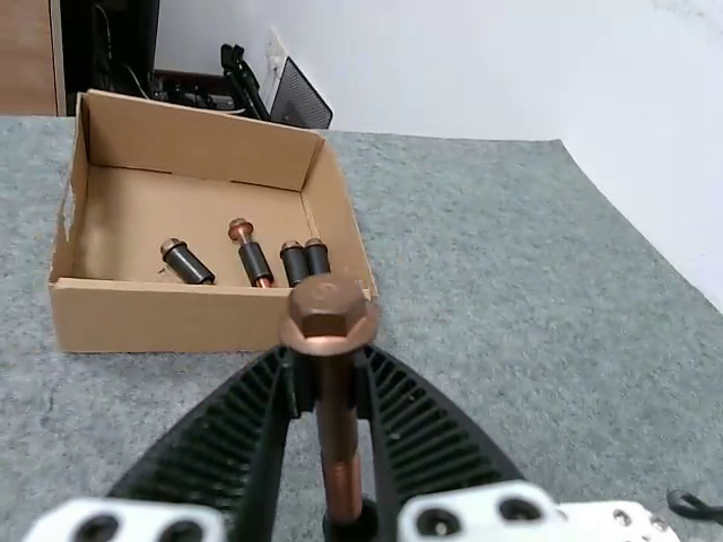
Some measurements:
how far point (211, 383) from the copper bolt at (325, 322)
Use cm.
24.4

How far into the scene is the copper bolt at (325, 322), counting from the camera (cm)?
11.2

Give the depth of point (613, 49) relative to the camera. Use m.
0.599

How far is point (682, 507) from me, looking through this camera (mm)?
354

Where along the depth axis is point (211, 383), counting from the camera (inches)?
13.1

